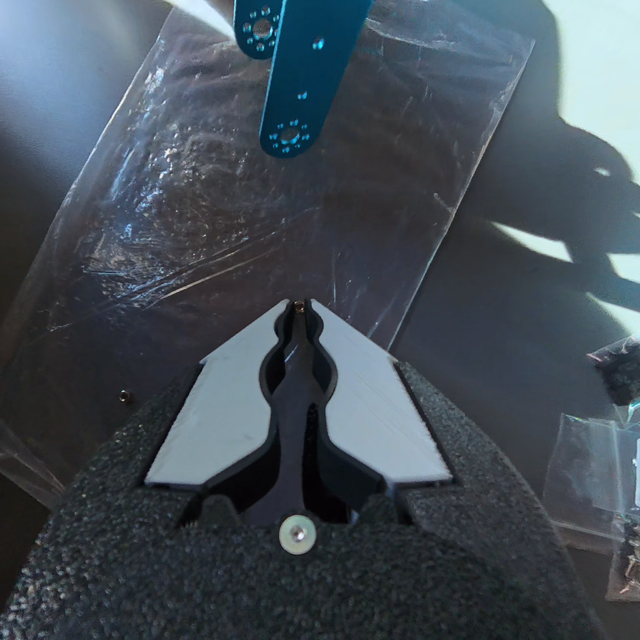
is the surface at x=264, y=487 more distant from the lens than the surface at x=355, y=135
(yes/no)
No
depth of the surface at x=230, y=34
16.7 cm
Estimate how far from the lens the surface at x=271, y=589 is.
4.3 cm
